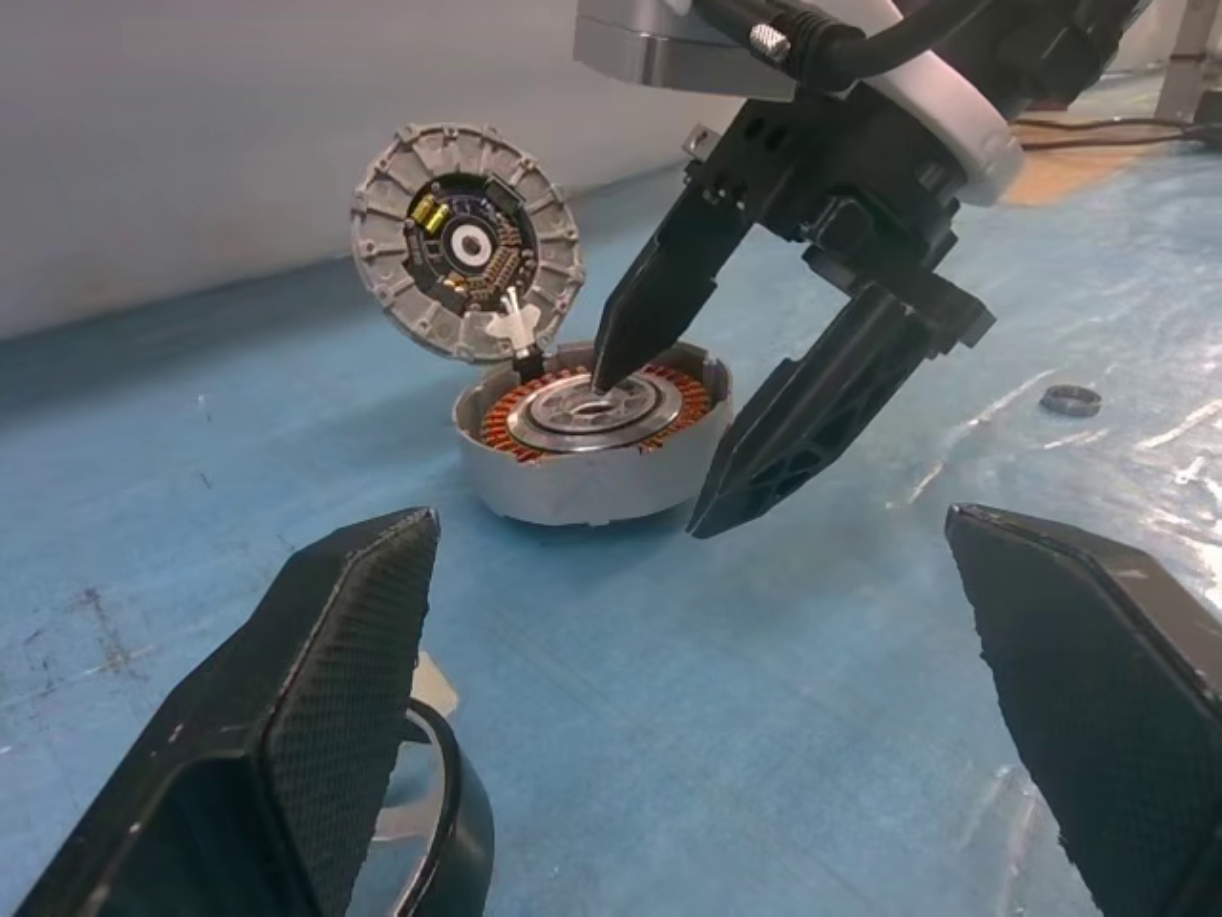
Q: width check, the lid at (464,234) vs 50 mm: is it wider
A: Yes
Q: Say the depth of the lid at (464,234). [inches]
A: Approx. 10.6 in
